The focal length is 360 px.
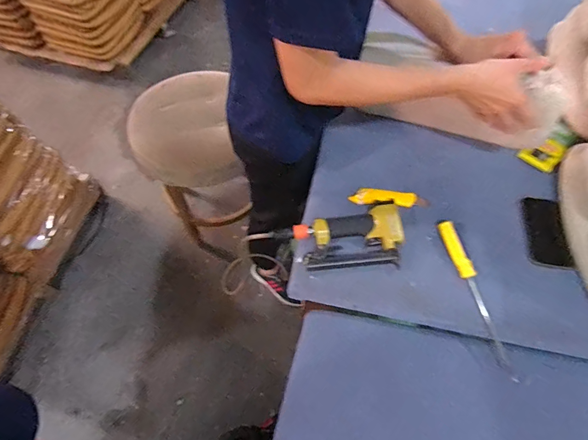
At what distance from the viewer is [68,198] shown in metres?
1.575

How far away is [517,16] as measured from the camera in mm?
1109

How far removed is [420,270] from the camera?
0.689 m

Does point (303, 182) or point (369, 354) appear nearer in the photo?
point (369, 354)

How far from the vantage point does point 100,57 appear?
2.267 meters

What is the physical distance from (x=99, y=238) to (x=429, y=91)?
158.3 centimetres

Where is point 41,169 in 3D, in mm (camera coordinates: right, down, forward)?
(-991, -200, 1397)

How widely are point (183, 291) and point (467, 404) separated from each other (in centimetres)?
121.6

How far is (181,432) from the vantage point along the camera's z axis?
1284mm

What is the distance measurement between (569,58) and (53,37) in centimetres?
256.2

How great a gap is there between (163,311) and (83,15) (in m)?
1.742

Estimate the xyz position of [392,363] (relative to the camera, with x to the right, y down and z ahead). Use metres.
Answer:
(0.173, 0.253, 0.624)

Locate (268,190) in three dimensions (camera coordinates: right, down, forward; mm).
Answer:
(-72, -81, 987)

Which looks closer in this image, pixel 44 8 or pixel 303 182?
pixel 303 182

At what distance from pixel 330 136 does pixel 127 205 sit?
1233mm

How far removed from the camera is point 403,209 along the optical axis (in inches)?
29.43

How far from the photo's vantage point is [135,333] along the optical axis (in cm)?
148.7

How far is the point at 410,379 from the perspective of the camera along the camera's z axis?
0.615m

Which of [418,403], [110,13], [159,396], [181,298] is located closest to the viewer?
[418,403]

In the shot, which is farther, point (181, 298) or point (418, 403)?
point (181, 298)

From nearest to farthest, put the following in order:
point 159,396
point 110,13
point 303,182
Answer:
point 303,182
point 159,396
point 110,13

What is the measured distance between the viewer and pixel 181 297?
1.532 meters

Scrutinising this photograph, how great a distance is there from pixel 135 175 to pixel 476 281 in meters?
1.698
